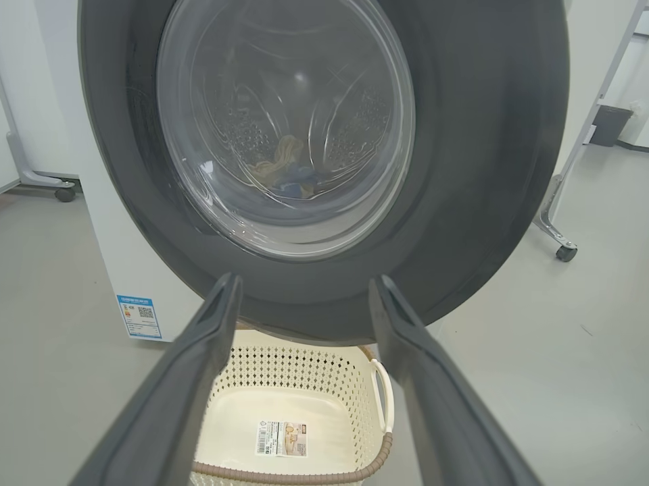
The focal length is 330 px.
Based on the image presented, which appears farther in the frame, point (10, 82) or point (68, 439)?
point (10, 82)

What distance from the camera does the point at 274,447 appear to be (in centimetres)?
52.3

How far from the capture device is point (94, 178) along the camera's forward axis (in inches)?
17.72

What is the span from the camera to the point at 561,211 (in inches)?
59.34

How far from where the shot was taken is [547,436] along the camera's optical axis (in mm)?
598

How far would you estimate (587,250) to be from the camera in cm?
122.1

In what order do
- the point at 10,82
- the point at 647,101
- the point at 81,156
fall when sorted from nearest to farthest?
1. the point at 81,156
2. the point at 10,82
3. the point at 647,101

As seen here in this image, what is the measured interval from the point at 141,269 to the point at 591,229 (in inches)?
64.78

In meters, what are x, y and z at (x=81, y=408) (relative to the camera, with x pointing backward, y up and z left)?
(-0.545, -0.292, 0.425)

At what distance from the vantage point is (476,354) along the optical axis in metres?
0.747

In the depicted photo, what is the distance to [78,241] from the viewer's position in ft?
3.190

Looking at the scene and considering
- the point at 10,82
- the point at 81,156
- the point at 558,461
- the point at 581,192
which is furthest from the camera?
the point at 581,192

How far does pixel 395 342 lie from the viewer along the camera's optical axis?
0.082 metres

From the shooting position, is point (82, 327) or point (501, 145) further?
point (82, 327)

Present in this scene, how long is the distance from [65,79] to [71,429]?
54.2 centimetres

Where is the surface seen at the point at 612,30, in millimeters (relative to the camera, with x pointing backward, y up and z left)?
(-933, 616, -836)

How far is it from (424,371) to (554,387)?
812 mm

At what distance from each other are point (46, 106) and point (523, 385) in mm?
1594

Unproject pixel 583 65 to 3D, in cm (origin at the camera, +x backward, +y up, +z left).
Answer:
(-99.1, 53.7, -78.4)

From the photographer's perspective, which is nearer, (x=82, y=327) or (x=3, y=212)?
(x=82, y=327)

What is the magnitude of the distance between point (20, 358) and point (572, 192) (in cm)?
226.0

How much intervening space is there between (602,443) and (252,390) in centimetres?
63.4

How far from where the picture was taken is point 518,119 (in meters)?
0.228
